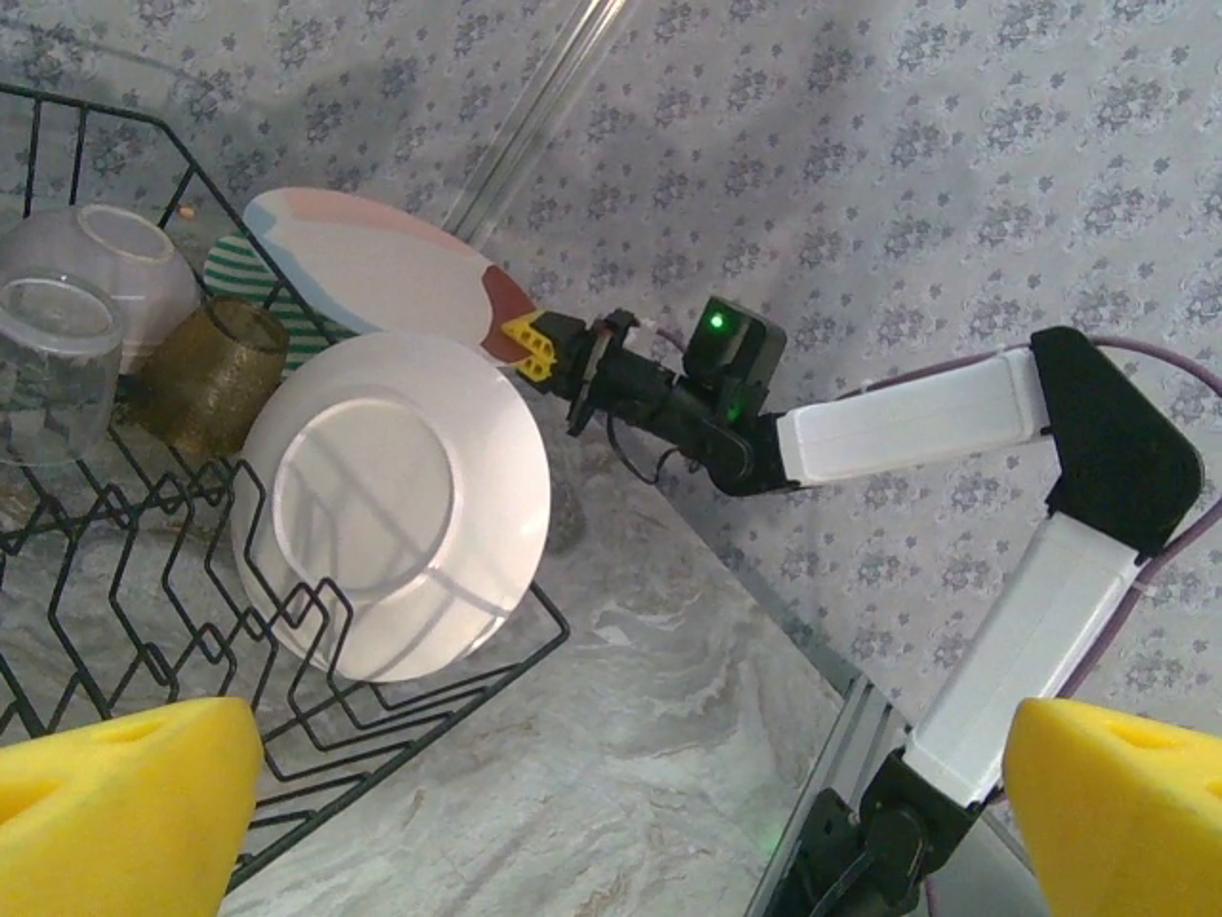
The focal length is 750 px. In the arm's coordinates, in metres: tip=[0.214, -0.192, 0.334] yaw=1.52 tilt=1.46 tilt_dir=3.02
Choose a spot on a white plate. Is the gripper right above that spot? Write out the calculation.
White plate: at (396, 449)
Going straight down, the gripper lands: below the picture
Error right in the picture ≈ -0.026 m
Error up in the picture ≈ 0.283 m
Picture right, in the arm's axes = (cos(yaw), sin(yaw)) = (cos(1.52), sin(1.52)) = (0.051, 0.999)
Picture up, in the arm's axes = (-sin(yaw), cos(yaw)) = (-0.999, 0.051)
Move = error right × picture right + error up × picture up = -0.026 × (0.051, 0.999) + 0.283 × (-0.999, 0.051) = (-0.284, -0.012) m
Goal = tip + move = (0.214, -0.192) + (-0.284, -0.012) = (-0.070, -0.204) m
Length of the move = √((-0.284)² + (-0.012)²) = 0.284 m
Lined up (within 0.02 m)? 0.284 ≥ 0.02, so no
